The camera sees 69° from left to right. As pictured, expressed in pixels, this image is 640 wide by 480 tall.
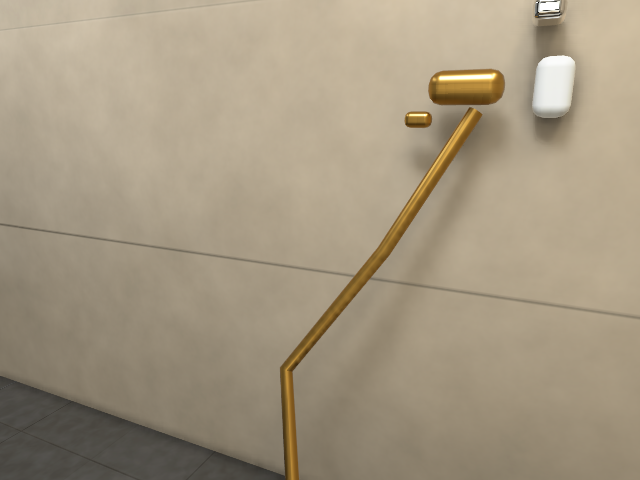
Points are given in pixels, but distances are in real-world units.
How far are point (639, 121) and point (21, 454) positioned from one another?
1718mm

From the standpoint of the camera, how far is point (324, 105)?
1003mm

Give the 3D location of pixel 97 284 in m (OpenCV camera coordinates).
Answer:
(-0.684, 0.137, 1.426)

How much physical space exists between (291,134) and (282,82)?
115 millimetres

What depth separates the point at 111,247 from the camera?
136.7 cm

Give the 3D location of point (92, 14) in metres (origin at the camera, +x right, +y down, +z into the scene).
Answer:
(-0.597, -0.591, 1.216)

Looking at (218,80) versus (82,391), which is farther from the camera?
(82,391)

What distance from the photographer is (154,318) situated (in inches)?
53.30

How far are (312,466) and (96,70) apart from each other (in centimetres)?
120.5

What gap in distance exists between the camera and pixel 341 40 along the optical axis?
3.144 ft

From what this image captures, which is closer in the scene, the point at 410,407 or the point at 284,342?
the point at 410,407

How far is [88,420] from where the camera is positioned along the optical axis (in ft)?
4.927

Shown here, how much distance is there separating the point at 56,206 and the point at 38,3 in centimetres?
57.2

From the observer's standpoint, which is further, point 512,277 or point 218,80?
point 218,80

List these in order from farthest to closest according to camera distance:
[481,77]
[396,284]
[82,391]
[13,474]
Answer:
[82,391], [13,474], [396,284], [481,77]

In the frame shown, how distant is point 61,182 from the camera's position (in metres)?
1.399

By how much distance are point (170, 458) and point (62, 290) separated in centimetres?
63.9

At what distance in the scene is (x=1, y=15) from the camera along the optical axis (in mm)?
1357

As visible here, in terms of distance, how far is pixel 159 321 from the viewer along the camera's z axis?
4.422ft

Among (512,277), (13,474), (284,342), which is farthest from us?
(13,474)

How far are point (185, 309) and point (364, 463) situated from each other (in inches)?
24.51

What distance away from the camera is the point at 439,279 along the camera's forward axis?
0.977 m

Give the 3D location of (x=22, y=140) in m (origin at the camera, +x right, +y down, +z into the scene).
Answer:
(-0.919, -0.307, 1.433)
